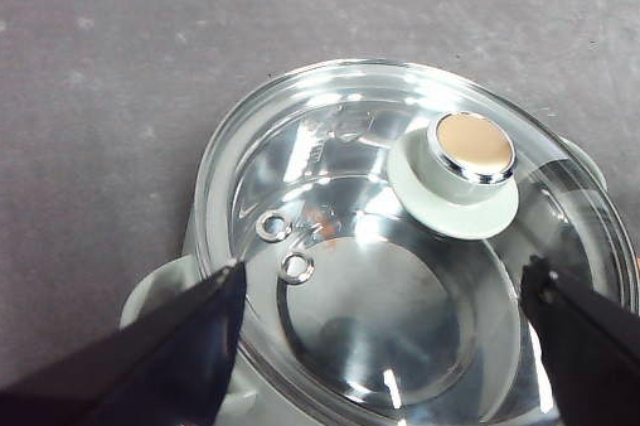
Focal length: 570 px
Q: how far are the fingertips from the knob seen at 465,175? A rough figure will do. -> 0.13 m.
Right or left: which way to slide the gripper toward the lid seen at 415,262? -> Right.
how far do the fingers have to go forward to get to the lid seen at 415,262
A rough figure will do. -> 0.25 m.
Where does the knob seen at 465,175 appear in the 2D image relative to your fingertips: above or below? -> Above.
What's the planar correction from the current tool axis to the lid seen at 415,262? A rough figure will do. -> Right 0.02 m and down 0.14 m.
